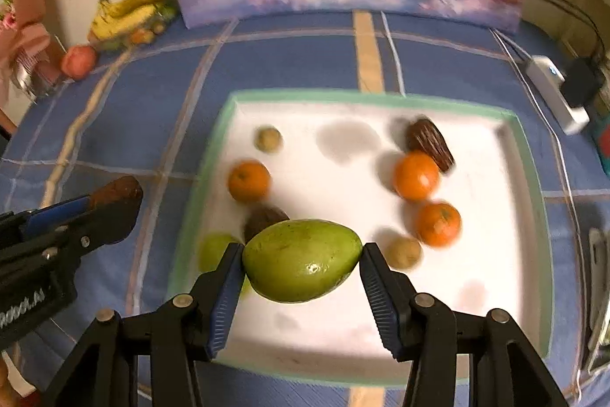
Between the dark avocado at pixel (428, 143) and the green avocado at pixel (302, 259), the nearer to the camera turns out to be the green avocado.
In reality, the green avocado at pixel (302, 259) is 4.9 cm wide.
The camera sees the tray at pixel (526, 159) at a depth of 18.4 cm.
